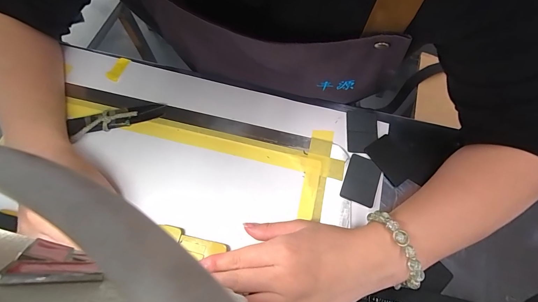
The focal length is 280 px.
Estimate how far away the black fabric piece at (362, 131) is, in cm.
31.7
